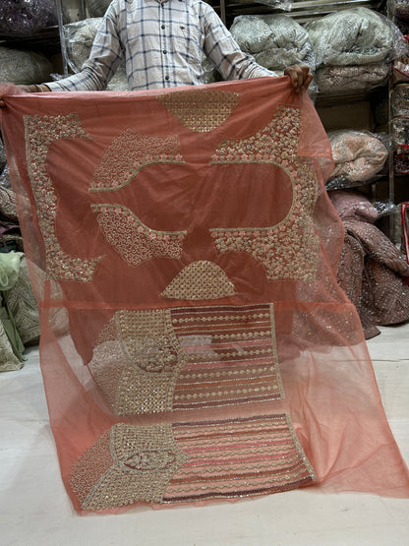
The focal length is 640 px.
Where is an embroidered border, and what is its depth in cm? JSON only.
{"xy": [47, 194], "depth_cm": 219.3}
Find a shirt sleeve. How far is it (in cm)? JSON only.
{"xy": [228, 50], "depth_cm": 257.2}
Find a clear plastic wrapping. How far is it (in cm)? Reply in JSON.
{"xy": [273, 40], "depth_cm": 312.1}
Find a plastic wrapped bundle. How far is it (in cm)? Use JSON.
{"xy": [355, 38], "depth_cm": 312.7}
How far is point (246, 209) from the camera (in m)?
2.213
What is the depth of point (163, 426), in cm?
218.0
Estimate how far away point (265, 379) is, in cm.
223.7
